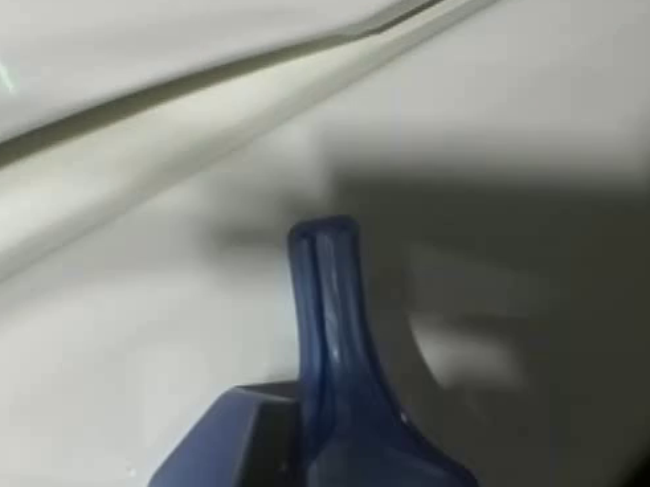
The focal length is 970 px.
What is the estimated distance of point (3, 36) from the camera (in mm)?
260

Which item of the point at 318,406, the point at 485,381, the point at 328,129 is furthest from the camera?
the point at 485,381

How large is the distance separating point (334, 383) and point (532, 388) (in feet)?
0.447

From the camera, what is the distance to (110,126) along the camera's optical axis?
0.278 m

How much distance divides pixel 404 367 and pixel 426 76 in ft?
0.295

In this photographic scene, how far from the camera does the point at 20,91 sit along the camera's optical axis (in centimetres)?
25.4

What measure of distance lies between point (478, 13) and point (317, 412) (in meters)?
0.160

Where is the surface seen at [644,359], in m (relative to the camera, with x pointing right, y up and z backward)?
(0.117, -0.042, -0.346)

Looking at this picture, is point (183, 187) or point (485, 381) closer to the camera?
point (183, 187)

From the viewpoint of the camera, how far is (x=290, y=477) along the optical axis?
0.133 meters

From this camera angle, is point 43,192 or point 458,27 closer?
point 43,192

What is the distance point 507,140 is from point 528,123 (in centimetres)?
1.0

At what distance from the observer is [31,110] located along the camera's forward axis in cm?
25.4

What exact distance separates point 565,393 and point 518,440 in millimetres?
25

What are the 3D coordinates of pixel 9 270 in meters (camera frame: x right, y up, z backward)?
(-0.078, -0.007, -0.247)

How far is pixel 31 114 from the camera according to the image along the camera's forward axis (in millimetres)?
254

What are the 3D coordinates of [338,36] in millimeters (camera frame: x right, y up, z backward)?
(4, 61, -293)

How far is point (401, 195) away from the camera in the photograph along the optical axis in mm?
296

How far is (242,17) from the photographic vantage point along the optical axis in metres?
0.279

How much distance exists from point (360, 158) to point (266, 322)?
57 mm

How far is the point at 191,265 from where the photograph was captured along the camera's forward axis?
0.265 m

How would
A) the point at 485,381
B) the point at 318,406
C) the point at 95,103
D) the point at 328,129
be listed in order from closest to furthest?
the point at 318,406, the point at 95,103, the point at 328,129, the point at 485,381

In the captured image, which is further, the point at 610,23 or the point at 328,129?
the point at 610,23
